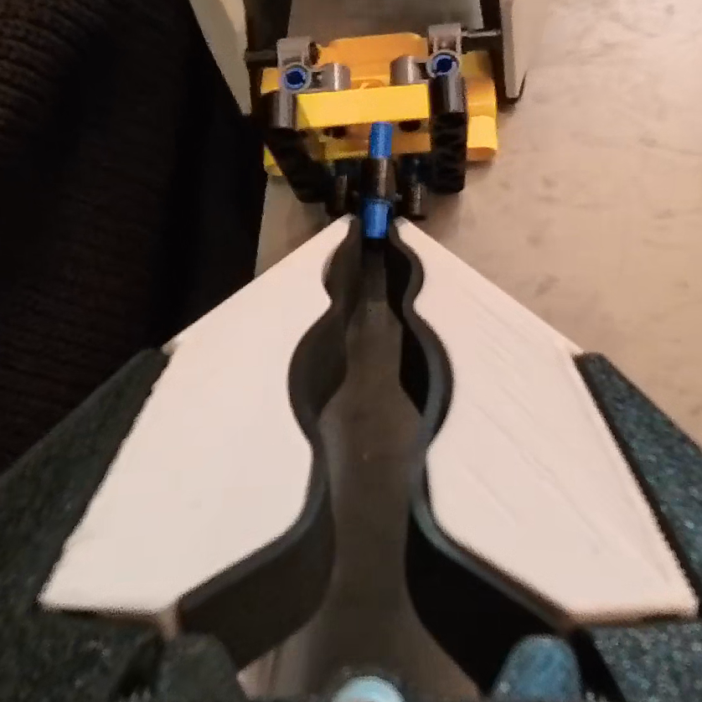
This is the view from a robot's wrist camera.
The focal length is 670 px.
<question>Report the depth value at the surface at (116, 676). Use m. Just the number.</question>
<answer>0.06</answer>
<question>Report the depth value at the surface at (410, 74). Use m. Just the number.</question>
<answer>0.14</answer>
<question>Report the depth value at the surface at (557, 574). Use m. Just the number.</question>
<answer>0.07</answer>
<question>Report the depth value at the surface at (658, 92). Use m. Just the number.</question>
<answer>0.15</answer>
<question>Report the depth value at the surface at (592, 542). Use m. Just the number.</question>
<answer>0.07</answer>
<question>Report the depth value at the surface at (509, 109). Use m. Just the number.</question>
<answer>0.16</answer>
